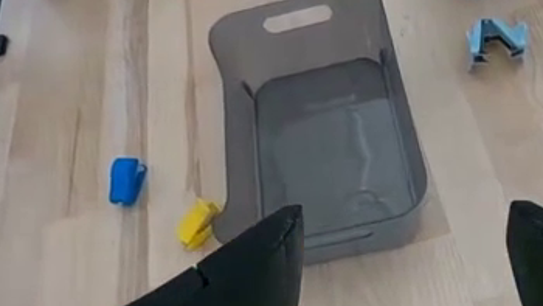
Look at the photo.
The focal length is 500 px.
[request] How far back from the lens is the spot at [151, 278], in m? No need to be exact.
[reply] Roughly 0.42 metres.
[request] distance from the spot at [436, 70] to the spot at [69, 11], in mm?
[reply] It's about 423 millimetres.
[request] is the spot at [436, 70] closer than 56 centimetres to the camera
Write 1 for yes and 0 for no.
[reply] 1
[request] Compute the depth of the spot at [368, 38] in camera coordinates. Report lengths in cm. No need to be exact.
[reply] Depth: 42 centimetres.
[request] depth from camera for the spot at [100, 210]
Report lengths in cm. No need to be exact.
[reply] 46 centimetres or so.
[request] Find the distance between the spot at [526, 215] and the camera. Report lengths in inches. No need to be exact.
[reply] The spot at [526, 215] sits about 4 inches away.
